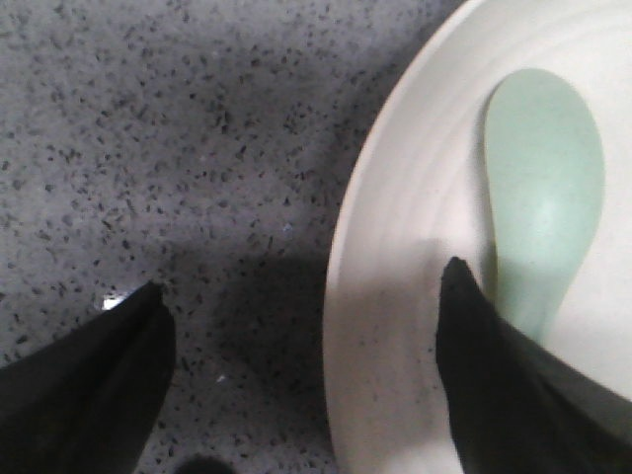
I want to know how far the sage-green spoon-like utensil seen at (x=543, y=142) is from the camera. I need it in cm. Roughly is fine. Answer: Its depth is about 14 cm.
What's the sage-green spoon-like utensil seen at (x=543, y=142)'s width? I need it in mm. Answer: Best guess: 31 mm.
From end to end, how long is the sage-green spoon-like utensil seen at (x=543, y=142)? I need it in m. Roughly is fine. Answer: close to 0.07 m
